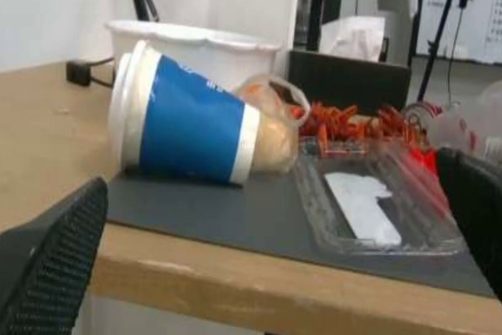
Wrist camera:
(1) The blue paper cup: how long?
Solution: 12.2 cm
